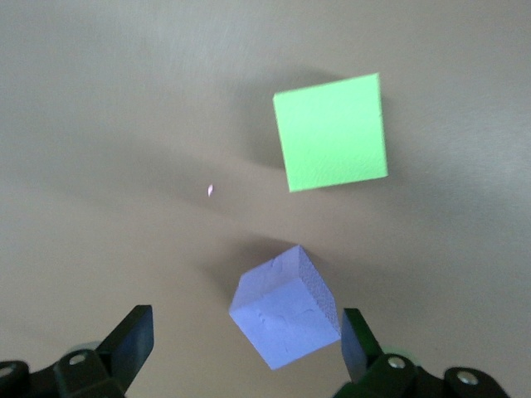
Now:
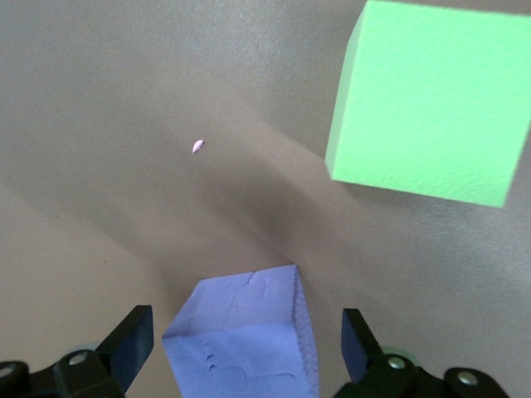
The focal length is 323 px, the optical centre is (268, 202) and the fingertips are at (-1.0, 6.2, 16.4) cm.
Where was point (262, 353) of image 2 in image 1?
[289, 302]
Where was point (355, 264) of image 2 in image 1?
[336, 231]
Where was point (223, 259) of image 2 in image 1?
[252, 256]
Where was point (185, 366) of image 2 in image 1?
[247, 325]
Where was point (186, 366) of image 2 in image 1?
[248, 325]
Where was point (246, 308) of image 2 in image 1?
[273, 280]
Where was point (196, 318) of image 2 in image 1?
[245, 296]
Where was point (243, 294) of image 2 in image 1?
[270, 273]
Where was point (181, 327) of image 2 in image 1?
[238, 304]
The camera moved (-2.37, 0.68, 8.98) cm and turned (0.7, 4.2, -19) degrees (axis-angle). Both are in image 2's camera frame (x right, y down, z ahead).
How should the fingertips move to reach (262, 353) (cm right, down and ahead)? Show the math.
Match in image 1: (289, 302)
Lens distortion: small
Corrected for the turn = (289, 302) rotated by (-0.7, -4.2, 19) degrees = (231, 304)
Parallax in y = 304 - 353 = -49 px
Pixels from centre = 304 - 202 = 102 px
Depth = (focal length * move down - pixels from centre * move ahead) / parallax = (323 * 0.68 - 102 * 8.98) / (-49) = (219.64 - 915.96) / (-49) = -696.32 / (-49) = 14.2 cm
Right of the camera = (x - centre x) * depth / focal length = (262 - 268) * 14.2 / 323 = -0.3 cm
Down from the camera = (y - centre y) * depth / focal length = (353 - 202) * 14.2 / 323 = 6.6 cm
Offset = (right, down, depth) - fingertips = (-0.3, 6.6, 14.2) - (-1.0, 6.2, 16.4) = (0.7, 0.4, -2.2) cm
Would closing now pinch that exact spot? yes
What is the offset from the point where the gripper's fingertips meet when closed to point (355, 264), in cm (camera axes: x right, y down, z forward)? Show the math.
Match in image 1: (336, 231)
Lens distortion: small
Corrected for the turn = (336, 231) rotated by (-0.7, -4.2, 19) degrees = (299, 251)
Parallax in x = 299 - 355 = -56 px
Pixels from centre = 299 - 268 = 31 px
Depth = (focal length * move right - pixels from centre * move ahead) / parallax = (323 * (-2.37) - 31 * 8.98) / (-56) = (-765.51 - 278.38) / (-56) = -1043.89 / (-56) = 18.6 cm
Right of the camera = (x - centre x) * depth / focal length = (355 - 268) * 18.6 / 323 = 5.0 cm
Down from the camera = (y - centre y) * depth / focal length = (264 - 202) * 18.6 / 323 = 3.6 cm
Offset = (right, down, depth) - fingertips = (5.0, 3.6, 18.6) - (-1.0, 6.2, 16.4) = (6.0, -2.6, 2.2) cm
Would closing now pinch that exact spot? no
